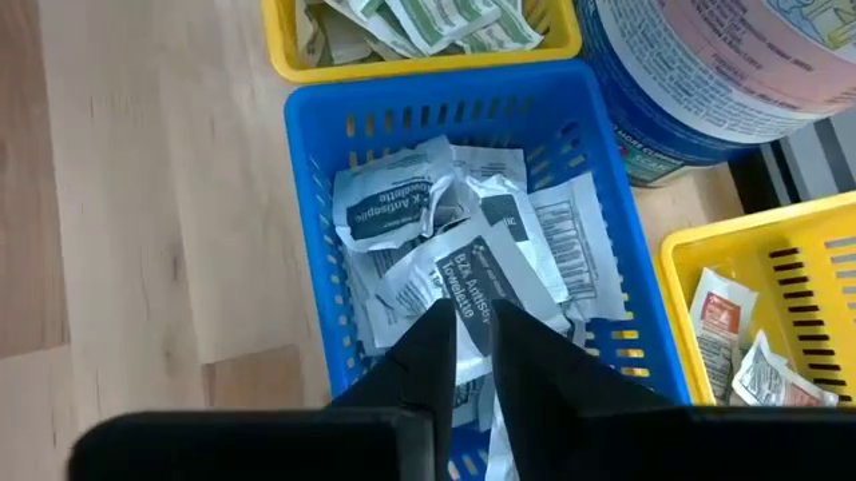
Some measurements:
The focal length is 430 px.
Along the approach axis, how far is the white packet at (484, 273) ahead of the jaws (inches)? 1.4 in
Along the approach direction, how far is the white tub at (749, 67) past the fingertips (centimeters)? 3.5 cm
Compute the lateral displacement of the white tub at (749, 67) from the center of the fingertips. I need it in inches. right by 3.1 in
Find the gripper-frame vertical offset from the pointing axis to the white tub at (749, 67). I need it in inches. up by 2.3 in
